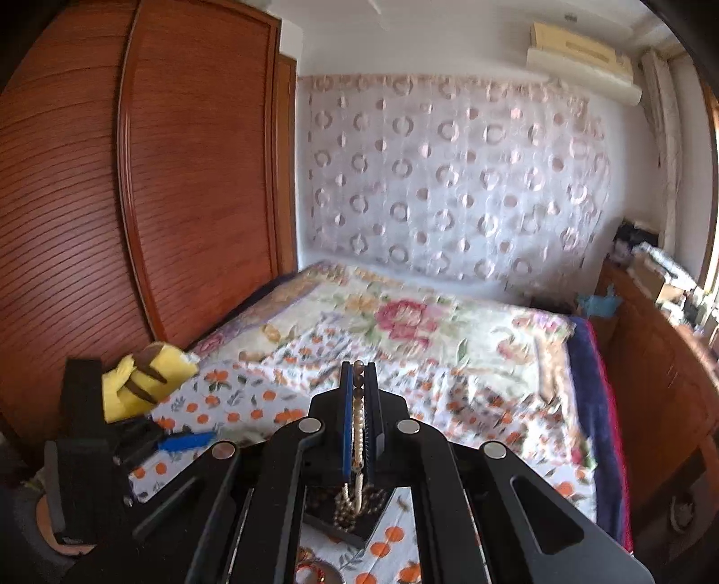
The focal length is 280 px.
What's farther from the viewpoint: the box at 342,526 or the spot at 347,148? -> spot at 347,148
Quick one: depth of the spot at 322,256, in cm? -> 234.0
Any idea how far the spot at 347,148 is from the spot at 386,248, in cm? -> 83.4
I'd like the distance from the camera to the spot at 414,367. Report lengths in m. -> 0.814
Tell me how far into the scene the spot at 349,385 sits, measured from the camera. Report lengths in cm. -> 10.2
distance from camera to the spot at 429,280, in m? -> 2.068
